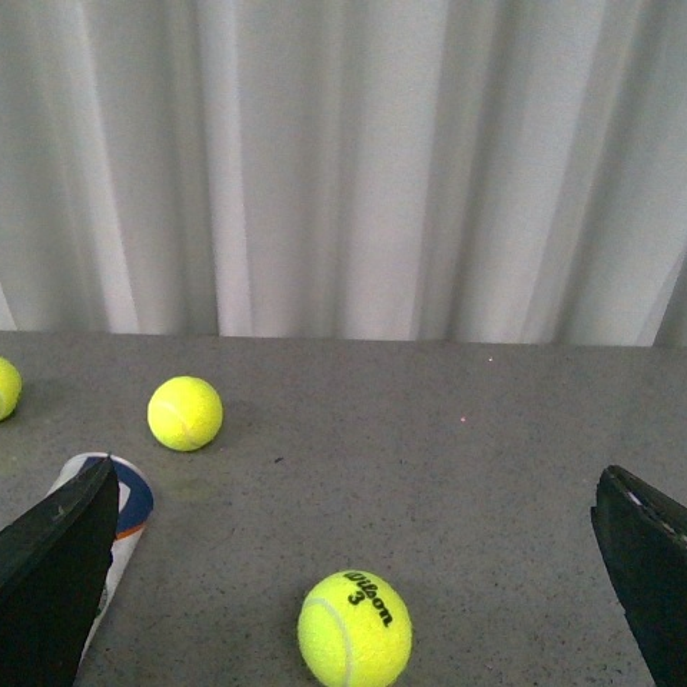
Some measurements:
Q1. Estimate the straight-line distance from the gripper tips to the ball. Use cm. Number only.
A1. 26

